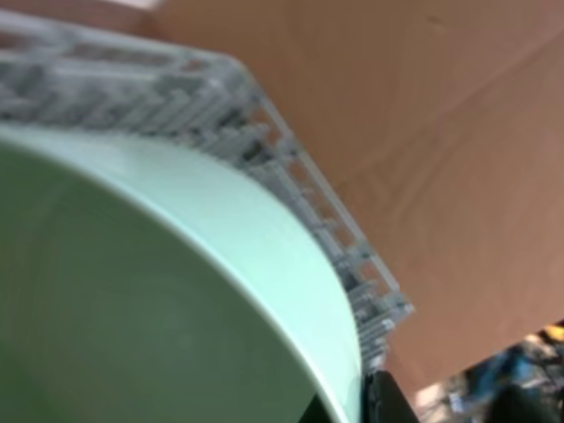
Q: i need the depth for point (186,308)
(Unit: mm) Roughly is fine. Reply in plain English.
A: The camera depth at point (186,308) is 131 mm.
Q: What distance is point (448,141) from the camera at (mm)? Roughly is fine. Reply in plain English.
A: Measured from the camera, point (448,141) is 719 mm away.
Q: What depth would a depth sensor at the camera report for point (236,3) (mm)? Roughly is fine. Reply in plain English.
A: The camera sees point (236,3) at a depth of 774 mm.
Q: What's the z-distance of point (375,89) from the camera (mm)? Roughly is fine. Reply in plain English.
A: Measured from the camera, point (375,89) is 735 mm away.
